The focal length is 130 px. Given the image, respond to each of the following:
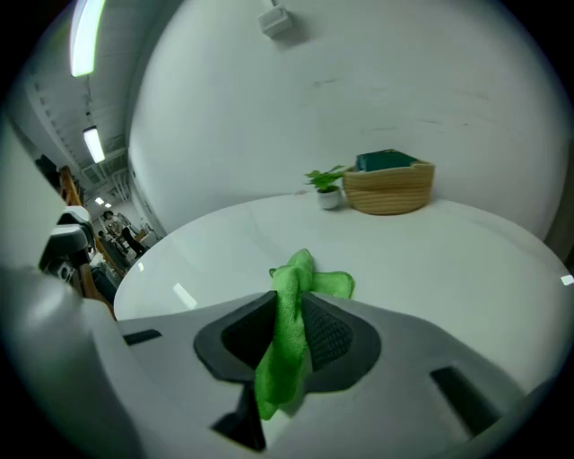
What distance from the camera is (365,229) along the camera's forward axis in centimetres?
21.6

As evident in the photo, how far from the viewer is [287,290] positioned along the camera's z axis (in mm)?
113

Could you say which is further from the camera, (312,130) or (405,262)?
(312,130)

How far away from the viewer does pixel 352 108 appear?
0.26 m

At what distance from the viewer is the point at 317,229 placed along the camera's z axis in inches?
9.97

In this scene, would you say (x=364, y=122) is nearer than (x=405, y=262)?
No

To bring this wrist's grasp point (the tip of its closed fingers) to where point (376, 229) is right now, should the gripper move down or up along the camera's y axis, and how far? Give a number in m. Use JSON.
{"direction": "up", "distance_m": 0.046}

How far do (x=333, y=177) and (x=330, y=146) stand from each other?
153mm

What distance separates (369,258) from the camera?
0.16 m

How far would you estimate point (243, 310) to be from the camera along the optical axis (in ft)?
0.24

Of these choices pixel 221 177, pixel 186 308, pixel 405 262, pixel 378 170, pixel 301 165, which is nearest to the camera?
pixel 405 262

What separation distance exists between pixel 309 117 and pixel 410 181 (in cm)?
30.7

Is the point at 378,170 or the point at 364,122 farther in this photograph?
the point at 364,122

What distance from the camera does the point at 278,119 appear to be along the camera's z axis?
0.36 m

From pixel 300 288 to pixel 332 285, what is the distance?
0.04 meters

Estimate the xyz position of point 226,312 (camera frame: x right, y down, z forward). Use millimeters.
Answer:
(-36, 51, 66)

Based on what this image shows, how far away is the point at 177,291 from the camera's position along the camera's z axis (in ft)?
0.63

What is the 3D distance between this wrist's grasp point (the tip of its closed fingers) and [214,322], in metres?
0.06

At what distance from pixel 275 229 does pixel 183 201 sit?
1.15 m

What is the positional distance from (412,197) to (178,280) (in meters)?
0.49

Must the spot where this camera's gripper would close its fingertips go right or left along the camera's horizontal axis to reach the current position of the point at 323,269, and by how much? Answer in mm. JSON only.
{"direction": "right", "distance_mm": 54}

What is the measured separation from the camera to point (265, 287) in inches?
6.65

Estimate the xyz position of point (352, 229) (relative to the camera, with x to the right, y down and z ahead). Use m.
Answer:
(0.113, 0.009, 0.224)

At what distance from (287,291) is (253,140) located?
0.51 metres

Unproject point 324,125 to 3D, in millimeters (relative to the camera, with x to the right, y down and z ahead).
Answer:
(101, -277, 317)

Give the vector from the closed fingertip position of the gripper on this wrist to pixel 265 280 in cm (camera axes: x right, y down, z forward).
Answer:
(-2.5, 2.5, 7.4)

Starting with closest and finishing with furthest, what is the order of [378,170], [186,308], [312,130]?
1. [186,308]
2. [378,170]
3. [312,130]
